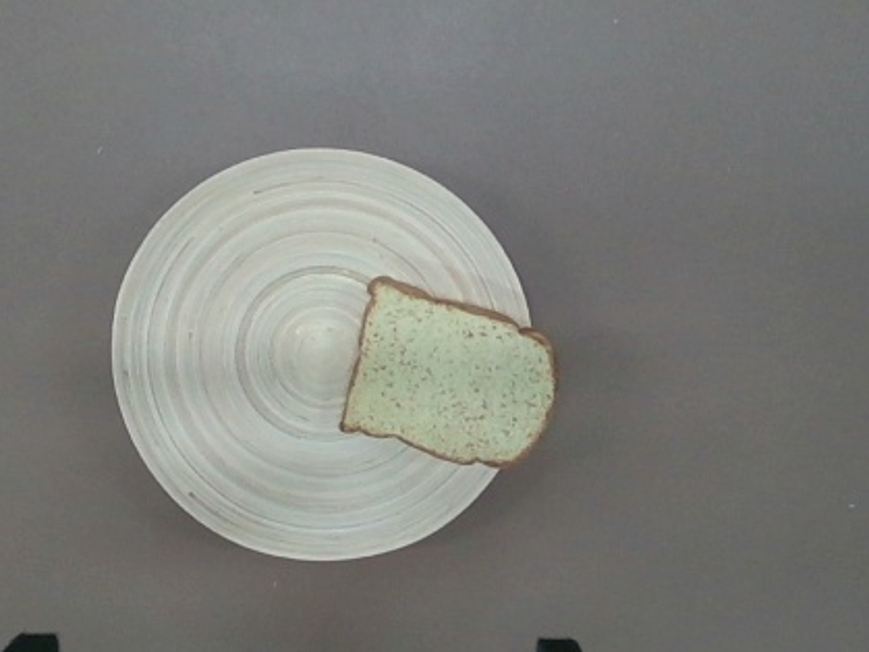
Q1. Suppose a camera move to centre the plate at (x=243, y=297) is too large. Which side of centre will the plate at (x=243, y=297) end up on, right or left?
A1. right

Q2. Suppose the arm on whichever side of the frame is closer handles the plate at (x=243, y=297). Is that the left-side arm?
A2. yes

